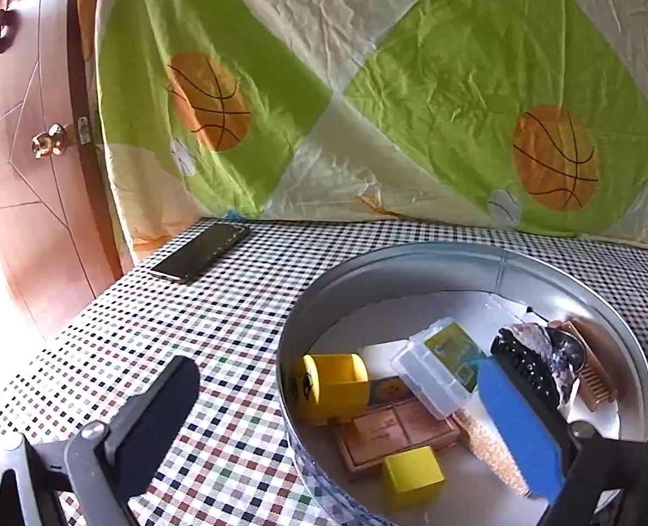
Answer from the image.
Tell me: the basketball-print sheet at 457,79 or the green label at 459,351, which is nearer the camera? Looks like the green label.
Quick one: depth of the yellow cube at 412,476? Answer in cm. 14.5 cm or so.
How far away does the yellow cup-like holder at 334,385 sit from the point where this was shot? Answer in cm. 17.8 cm or so.
Compare the orange comb at 592,363 with the dark phone at 202,253: which one is closer to the camera? The orange comb, I think.
what is distance of the wooden box at 397,434 to the camera
Answer in cm. Roughly 18.1 cm.
Give me the range from the camera to the round metal tin at 463,255. Answer in cm. It's about 30.6 cm away.
How far is the point at 171,83 from where the picture was taken? Answer in cm. 43.1 cm or so.
I'd like to know the distance between the basketball-print sheet at 457,79 and the green label at 459,351. Answer in cm. roughly 34.3 cm
